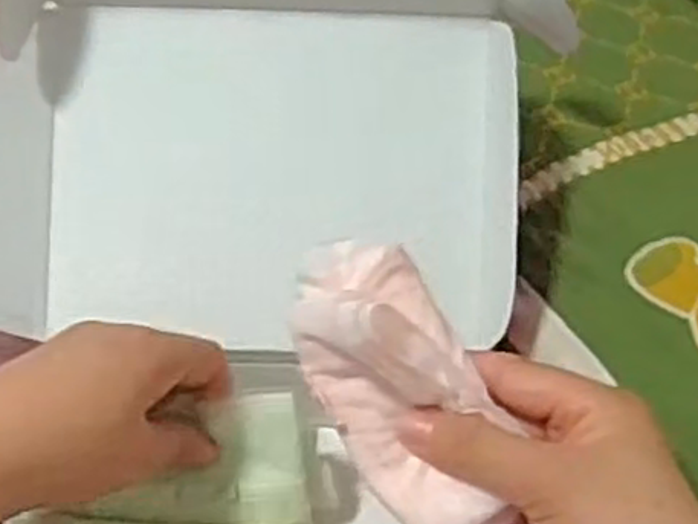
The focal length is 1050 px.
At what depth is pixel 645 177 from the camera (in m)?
0.455

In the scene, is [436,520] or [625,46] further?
[625,46]

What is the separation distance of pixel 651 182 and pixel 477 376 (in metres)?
0.151

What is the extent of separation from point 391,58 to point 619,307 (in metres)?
0.145

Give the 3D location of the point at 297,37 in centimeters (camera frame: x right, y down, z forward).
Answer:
(-2.3, -9.9, 46.8)

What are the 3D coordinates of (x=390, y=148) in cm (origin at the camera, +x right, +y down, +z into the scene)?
(1.8, -5.0, 46.5)

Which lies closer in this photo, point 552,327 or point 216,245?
point 552,327

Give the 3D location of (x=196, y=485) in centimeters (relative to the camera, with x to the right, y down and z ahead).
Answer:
(-6.1, 9.0, 42.6)

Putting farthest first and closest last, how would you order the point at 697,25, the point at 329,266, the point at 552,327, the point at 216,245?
the point at 697,25, the point at 216,245, the point at 552,327, the point at 329,266

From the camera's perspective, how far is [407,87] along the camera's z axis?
18.07 inches

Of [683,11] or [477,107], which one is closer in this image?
[477,107]

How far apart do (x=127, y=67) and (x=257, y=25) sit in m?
0.060

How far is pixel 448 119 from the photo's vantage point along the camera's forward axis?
454mm

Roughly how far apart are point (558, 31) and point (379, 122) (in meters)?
0.087

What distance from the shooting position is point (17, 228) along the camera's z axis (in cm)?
45.6

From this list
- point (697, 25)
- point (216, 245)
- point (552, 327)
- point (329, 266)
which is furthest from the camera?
point (697, 25)

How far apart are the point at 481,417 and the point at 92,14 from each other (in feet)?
0.810

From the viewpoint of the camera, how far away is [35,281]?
0.460 metres

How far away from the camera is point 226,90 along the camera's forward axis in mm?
472

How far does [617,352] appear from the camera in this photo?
1.365ft

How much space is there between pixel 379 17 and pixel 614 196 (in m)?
0.128

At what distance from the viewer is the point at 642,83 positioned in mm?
504

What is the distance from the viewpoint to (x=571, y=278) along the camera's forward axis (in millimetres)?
440
